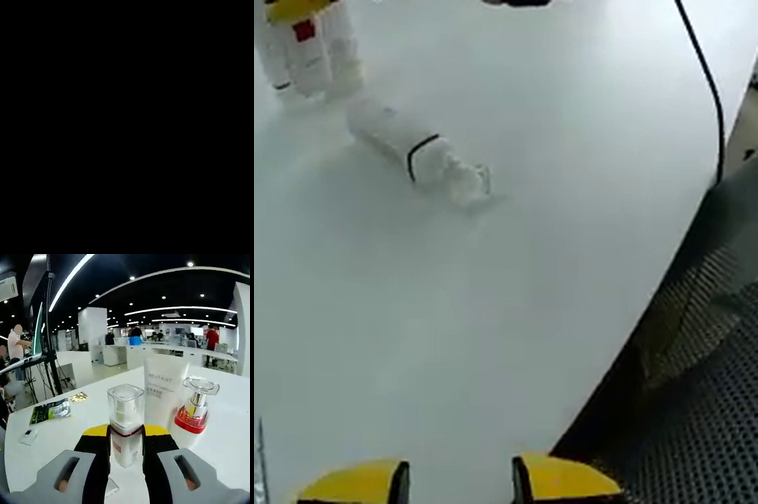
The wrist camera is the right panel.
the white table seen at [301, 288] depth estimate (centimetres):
20.7
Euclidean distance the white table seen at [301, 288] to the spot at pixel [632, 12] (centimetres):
54.9
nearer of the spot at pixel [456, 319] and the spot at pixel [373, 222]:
spot at pixel [456, 319]
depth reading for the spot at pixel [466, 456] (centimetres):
15.7
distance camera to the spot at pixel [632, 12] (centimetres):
49.3
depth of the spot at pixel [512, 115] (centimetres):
30.7
